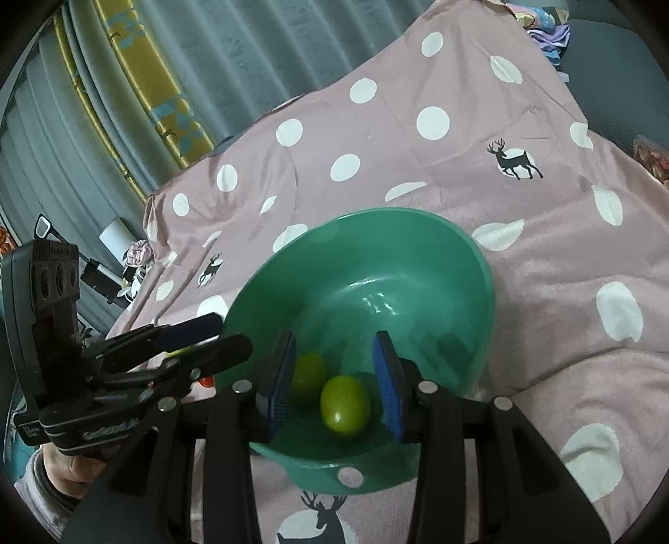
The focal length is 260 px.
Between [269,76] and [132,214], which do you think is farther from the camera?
[132,214]

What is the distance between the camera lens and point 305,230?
41.8 cm

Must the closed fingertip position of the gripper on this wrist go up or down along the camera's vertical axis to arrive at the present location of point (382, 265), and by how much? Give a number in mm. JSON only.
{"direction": "up", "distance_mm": 45}

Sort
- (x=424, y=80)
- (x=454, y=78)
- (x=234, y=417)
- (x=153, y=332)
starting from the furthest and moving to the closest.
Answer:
1. (x=424, y=80)
2. (x=454, y=78)
3. (x=153, y=332)
4. (x=234, y=417)

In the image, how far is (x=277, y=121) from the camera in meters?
0.536

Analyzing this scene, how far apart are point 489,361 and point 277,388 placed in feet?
0.526

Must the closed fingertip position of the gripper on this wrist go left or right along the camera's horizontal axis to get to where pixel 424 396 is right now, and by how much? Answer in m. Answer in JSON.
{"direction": "right", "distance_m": 0.027}

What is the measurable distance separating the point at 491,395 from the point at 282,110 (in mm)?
672

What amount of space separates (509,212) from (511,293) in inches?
4.87

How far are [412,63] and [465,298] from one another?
1.664 ft

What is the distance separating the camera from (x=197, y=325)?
0.172 metres

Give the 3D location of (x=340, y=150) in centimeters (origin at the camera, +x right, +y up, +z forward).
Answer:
(1.0, 26.3, 50.4)

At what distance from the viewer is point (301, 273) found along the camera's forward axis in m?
0.257

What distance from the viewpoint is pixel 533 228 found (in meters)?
0.208

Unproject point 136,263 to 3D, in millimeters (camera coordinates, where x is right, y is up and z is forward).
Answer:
(-736, 37, 737)

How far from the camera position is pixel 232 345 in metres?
0.129

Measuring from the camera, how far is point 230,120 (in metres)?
0.846

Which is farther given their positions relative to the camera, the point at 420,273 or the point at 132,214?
the point at 132,214

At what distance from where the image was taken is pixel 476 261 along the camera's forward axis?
0.439 ft

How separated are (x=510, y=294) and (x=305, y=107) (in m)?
0.576

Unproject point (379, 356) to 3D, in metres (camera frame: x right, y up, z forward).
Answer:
(0.018, -0.034, 0.101)

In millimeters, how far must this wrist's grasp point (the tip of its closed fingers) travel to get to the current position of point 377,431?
80

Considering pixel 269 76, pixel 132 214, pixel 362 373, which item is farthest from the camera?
pixel 132 214

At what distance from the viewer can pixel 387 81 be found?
1.403ft

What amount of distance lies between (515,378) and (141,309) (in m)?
0.763

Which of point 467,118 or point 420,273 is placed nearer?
point 420,273

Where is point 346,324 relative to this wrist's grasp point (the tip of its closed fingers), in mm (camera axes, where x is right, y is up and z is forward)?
(9, -11, 113)
